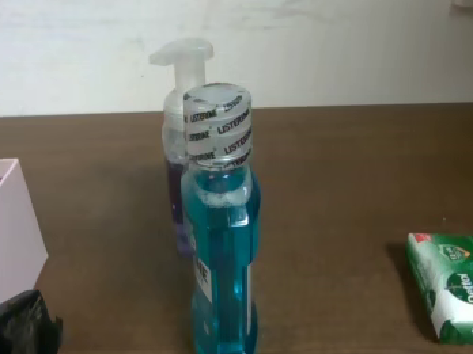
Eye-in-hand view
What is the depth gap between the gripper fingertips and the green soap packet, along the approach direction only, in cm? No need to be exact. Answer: 16 cm
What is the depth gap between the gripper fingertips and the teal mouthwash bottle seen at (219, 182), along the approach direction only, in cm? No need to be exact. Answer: 11 cm
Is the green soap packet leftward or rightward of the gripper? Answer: right
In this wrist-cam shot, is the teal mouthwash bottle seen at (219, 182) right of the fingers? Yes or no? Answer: no
